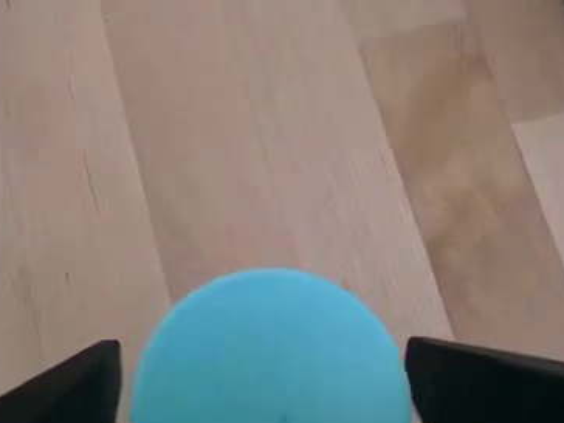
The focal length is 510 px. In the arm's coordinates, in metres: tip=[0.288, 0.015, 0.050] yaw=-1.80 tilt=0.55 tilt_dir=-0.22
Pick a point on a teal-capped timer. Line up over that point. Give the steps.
Teal-capped timer: pixel (271, 397)
Going straight down, the gripper lands at: (273, 364)
Gap right in the image ~ -0.004 m
Gap up in the image ~ -0.006 m
Image right, in the arm's axes = (cos(yaw), sin(yaw)) = (cos(-1.80), sin(-1.80)) = (-0.227, -0.974)
Image up, in the arm's axes = (-sin(yaw), cos(yaw)) = (0.974, -0.227)
Move = gap right * image right + gap up * image up = -0.004 * (-0.227, -0.974) + (-0.006) * (0.974, -0.227) = (-0.005, 0.005) m
Target = tip + move = (0.288, 0.015) + (-0.005, 0.005) = (0.283, 0.020) m
Distance to move = sqrt((-0.005)**2 + 0.005**2) = 0.007 m
Lined up before moving (within 0.02 m)? 0.007 < 0.02, so yes
